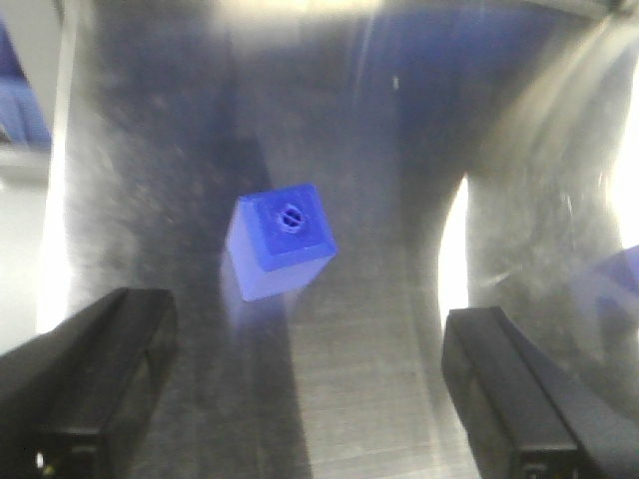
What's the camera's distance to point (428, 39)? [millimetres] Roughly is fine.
459 millimeters.
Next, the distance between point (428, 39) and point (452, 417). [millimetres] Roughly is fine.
326 millimeters.
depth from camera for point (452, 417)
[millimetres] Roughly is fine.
318 millimeters.
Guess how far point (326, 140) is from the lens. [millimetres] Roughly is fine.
380 millimeters.
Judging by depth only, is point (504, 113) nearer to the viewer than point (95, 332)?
No.
